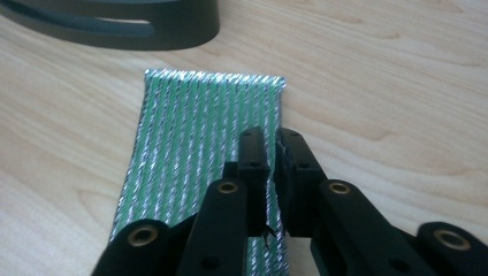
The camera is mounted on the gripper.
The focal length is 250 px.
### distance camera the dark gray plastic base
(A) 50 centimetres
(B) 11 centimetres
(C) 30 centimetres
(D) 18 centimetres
(D)

